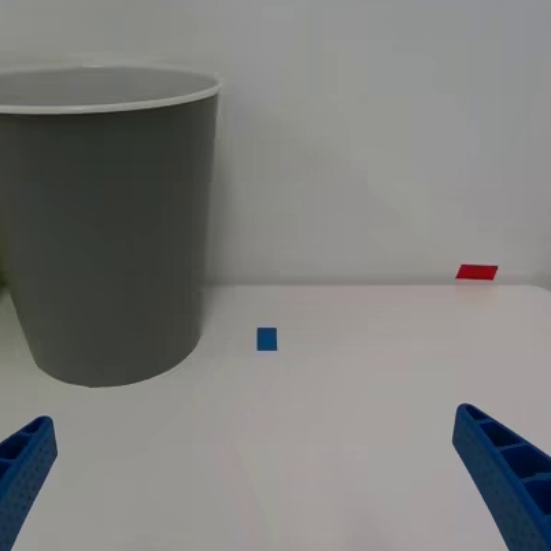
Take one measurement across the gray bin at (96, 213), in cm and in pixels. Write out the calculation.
Actual span ≈ 28.1 cm
Opposite edges: (76, 66), (76, 383)
Span in pixels = 383 - 66 = 317 px
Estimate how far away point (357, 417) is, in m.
0.417
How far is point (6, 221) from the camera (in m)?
0.372
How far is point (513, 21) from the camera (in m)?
0.479
